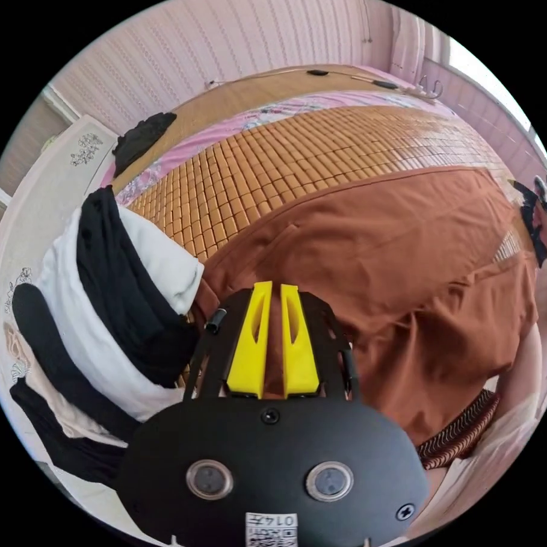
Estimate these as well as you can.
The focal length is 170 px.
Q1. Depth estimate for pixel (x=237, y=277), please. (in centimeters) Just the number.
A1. 26.7

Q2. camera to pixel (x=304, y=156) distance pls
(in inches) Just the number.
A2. 12.6

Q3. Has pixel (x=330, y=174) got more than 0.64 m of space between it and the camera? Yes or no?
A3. No.

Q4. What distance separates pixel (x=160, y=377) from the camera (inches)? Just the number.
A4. 5.8

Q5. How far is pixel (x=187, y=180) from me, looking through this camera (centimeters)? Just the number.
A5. 38.2

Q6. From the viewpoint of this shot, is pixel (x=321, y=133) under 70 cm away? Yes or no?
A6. Yes.

